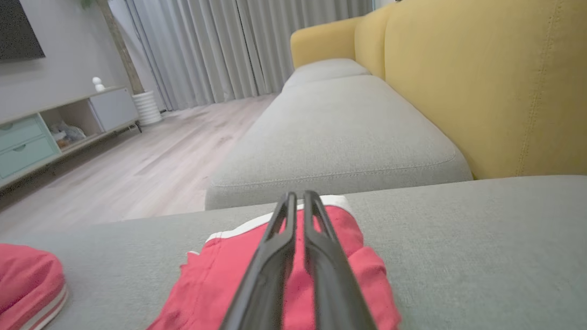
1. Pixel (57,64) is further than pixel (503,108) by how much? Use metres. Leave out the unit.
1.900
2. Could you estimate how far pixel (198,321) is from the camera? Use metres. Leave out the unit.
0.164
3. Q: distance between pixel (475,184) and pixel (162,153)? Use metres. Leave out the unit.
2.087
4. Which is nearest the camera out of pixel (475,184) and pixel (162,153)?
pixel (475,184)
